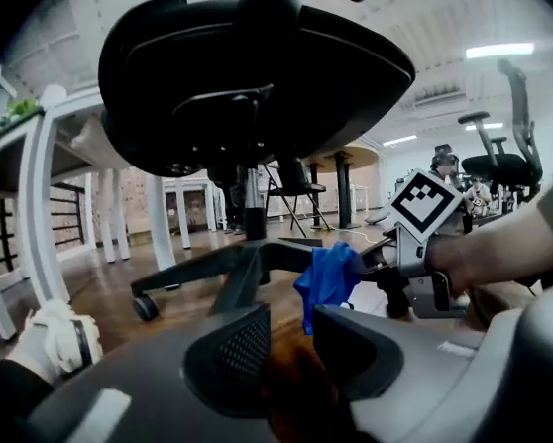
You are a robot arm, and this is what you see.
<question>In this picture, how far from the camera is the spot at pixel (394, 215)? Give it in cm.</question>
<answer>Estimated at 13.7 cm.</answer>
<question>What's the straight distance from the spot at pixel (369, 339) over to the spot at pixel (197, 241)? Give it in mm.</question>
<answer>Roughly 1556 mm.</answer>
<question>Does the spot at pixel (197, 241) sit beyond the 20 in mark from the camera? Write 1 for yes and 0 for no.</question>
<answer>1</answer>
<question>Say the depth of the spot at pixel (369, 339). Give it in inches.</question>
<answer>Roughly 1.8 in from the viewpoint.</answer>
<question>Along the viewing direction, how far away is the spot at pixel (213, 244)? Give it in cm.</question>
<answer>118.9 cm.</answer>
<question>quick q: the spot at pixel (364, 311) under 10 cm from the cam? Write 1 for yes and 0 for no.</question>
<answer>0</answer>
